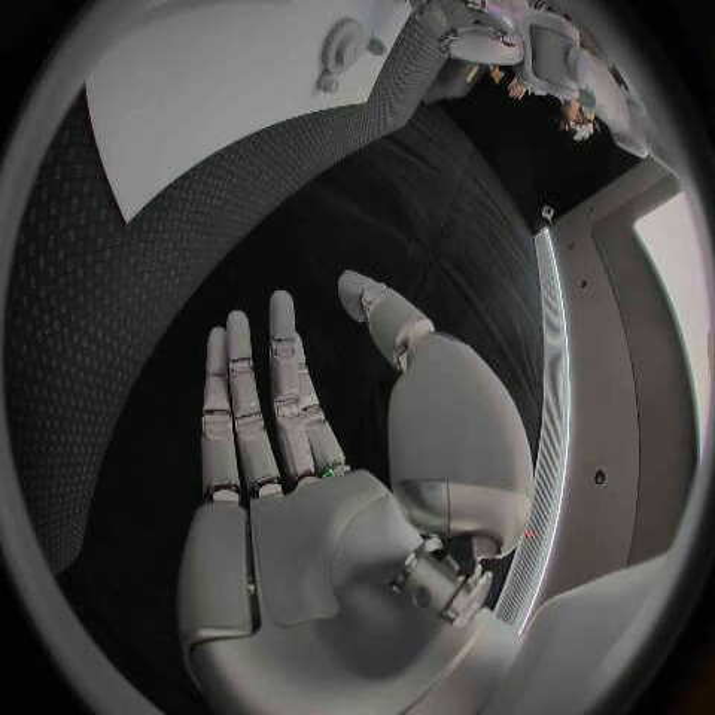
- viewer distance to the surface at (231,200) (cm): 18
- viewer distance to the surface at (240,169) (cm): 16
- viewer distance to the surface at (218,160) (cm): 12
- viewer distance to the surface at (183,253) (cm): 16
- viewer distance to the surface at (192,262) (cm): 18
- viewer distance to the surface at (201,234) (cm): 17
